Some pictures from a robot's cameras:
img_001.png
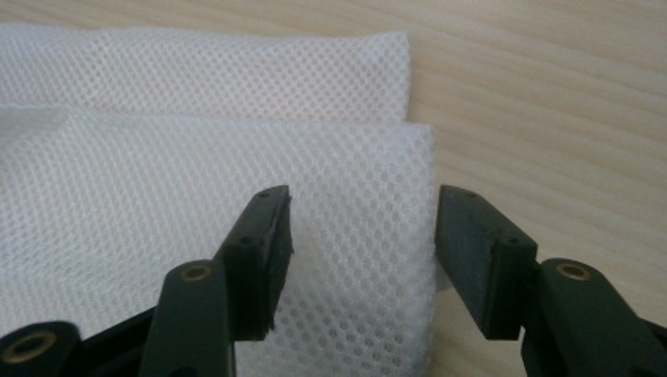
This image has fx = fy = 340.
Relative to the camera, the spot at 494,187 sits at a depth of 5.5 inches.
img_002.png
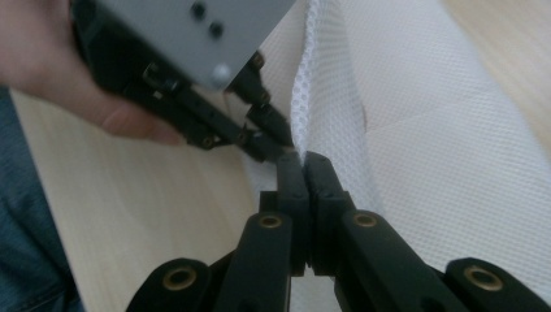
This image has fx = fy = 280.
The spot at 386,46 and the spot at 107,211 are 10.3 inches apart.
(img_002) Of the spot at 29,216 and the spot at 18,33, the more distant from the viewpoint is the spot at 29,216.
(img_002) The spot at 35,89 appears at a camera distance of 4.7 inches.
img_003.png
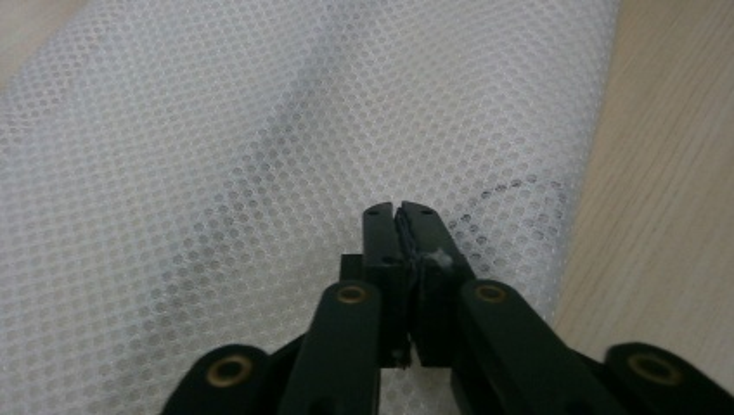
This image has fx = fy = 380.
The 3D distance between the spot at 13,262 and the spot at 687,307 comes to 8.6 inches.
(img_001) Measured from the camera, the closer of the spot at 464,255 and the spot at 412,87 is the spot at 464,255.
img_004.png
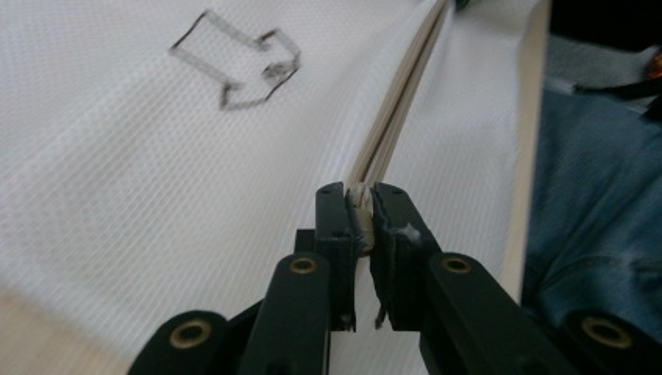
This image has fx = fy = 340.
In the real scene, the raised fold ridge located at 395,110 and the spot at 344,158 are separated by 1.7 inches, point to point.
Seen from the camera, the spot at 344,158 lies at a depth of 6.5 inches.
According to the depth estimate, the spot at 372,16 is 9.1 inches from the camera.
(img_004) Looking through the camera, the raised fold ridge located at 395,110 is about 7.2 inches away.
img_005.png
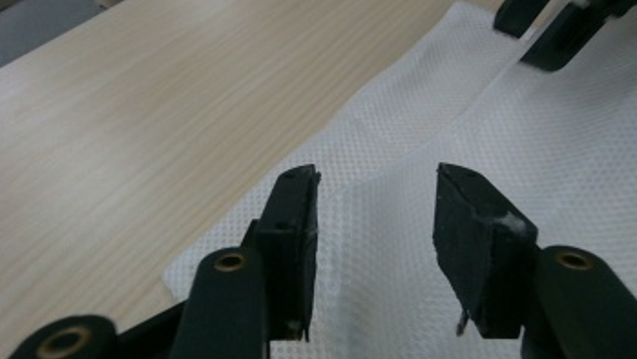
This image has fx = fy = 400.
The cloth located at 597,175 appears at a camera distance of 7.6 inches.
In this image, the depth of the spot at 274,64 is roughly 12.3 inches.
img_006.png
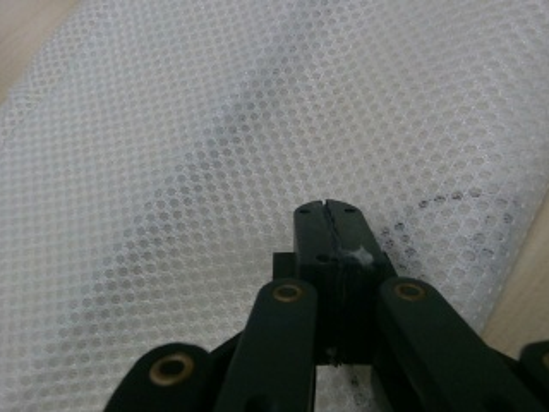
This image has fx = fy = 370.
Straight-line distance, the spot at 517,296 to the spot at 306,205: 3.0 inches.
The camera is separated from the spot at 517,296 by 4.6 inches.
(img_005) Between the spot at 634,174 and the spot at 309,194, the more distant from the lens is the spot at 634,174.
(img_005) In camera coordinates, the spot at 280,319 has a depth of 3.1 inches.
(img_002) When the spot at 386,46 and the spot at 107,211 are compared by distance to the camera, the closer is the spot at 107,211.
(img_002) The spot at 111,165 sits 8.5 inches from the camera.
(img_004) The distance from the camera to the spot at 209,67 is 7.4 inches.
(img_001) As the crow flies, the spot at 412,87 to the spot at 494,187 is 2.2 inches.
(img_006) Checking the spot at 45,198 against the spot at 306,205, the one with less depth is the spot at 306,205.
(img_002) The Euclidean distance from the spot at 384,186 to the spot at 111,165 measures 8.1 inches.
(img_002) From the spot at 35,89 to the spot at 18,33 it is 0.9 inches.
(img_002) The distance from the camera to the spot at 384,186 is 8.2 inches.
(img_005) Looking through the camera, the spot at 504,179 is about 8.3 inches away.
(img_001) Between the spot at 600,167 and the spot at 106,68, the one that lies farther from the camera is the spot at 106,68.
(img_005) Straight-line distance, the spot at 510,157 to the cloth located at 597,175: 1.7 inches.
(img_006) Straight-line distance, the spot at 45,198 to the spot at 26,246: 0.9 inches.
